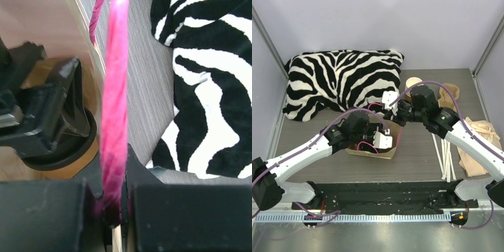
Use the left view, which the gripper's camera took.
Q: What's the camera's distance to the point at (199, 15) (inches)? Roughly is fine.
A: 15 in
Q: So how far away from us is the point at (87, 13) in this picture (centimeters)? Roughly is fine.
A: 45 cm
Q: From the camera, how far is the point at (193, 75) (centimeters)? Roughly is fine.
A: 39 cm
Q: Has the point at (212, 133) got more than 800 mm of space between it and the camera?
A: no
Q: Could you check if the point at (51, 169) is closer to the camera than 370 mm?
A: yes
